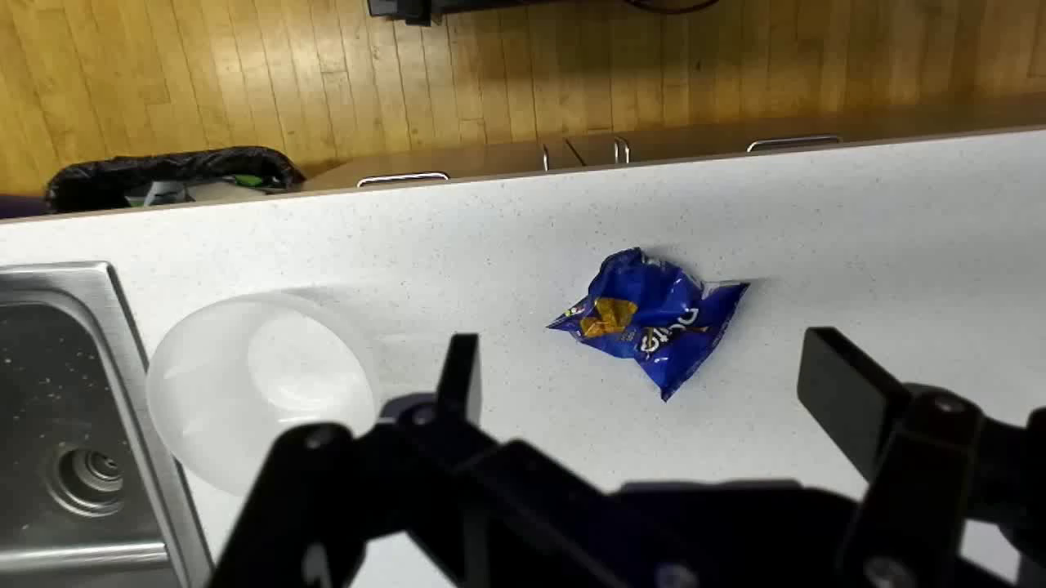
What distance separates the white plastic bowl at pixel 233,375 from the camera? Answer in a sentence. The camera is 593 mm from the white plastic bowl at pixel 233,375.
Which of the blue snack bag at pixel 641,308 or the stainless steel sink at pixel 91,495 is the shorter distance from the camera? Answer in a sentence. Pretty sure it's the blue snack bag.
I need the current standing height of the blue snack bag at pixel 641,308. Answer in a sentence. I'd say 57 mm.
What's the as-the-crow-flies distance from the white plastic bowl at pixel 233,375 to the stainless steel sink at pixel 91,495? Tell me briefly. Roughly 263 mm in a straight line.
